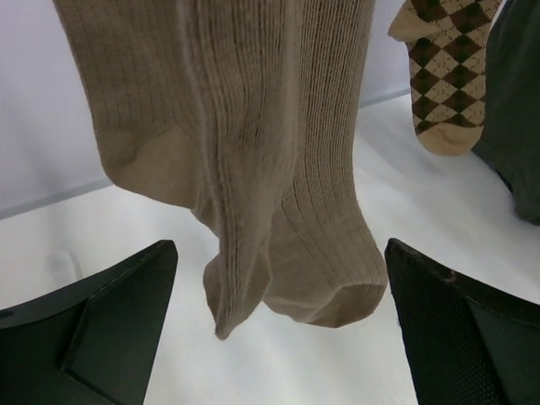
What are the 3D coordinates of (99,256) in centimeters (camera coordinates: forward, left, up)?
(42.8, 20.0, -6.4)

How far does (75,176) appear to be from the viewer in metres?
0.51

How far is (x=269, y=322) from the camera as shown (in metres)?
0.37

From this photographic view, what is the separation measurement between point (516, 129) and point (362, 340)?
34.5 centimetres

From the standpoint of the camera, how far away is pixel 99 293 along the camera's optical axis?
0.299ft

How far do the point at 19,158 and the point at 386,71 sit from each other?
0.57 m

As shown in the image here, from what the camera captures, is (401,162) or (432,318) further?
(401,162)

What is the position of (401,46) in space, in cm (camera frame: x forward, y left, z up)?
(59.8, -21.8, 26.0)

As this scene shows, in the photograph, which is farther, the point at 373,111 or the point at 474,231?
the point at 373,111

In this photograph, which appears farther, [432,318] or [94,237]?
[94,237]

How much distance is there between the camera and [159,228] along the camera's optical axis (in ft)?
1.50

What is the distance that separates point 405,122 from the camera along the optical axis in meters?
0.60

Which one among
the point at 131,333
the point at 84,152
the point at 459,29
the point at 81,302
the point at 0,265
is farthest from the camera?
the point at 84,152

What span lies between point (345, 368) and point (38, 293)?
33.4cm

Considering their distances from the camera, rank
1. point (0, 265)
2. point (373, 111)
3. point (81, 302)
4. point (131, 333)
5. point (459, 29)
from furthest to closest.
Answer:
point (373, 111), point (0, 265), point (459, 29), point (131, 333), point (81, 302)

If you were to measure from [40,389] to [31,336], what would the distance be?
12 mm

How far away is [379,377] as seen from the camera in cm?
33.6

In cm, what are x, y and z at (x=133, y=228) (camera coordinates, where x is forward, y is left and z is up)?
(45.6, 17.1, -3.2)

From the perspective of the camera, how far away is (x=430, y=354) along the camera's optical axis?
105 millimetres

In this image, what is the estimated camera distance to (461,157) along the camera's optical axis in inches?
21.21

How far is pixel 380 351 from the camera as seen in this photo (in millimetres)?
352

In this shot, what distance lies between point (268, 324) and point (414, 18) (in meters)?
0.35
